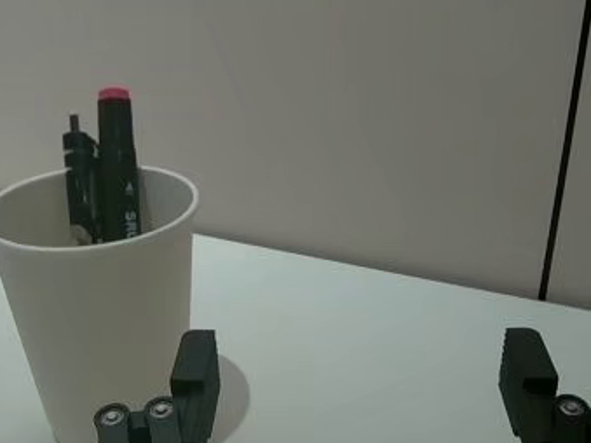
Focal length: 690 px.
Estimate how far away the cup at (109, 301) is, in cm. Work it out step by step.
True span ≈ 7.2 cm
Edge pixels: (20, 334), (190, 272)
Span in pixels = √((190 − 20)² + (334 − 272)²) = 181 px
Depth = focal length × true span ÷ span in pixels = 690 × 7.2 ÷ 181 = 27.4 cm
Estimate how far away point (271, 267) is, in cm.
47.4
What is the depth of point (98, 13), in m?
0.481
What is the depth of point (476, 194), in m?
0.432
